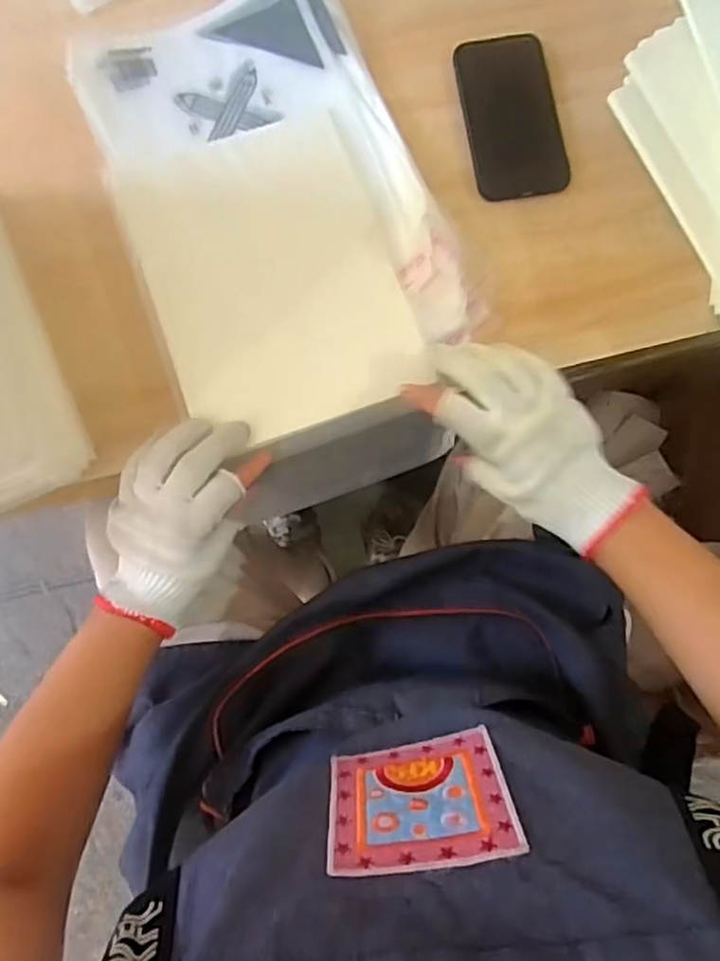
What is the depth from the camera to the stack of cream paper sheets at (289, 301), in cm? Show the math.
Opposite edges: (221, 141), (323, 424)
Physical size across the view ≈ 23.7 cm
Size in pixels = √((323 − 221)² + (424 − 141)²) = 301 px
Focal length ≈ 650 px
Distance = focal length × physical size / size in pixels = 650 × 23.7 / 301 = 51.2 cm
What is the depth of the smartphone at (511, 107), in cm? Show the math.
Opposite edges: (496, 38), (527, 198)
Physical size across the view ≈ 13.8 cm
Size in pixels = √((527 − 496)² + (198 − 38)²) = 163 px
Distance = focal length × physical size / size in pixels = 650 × 13.8 / 163 = 55.0 cm
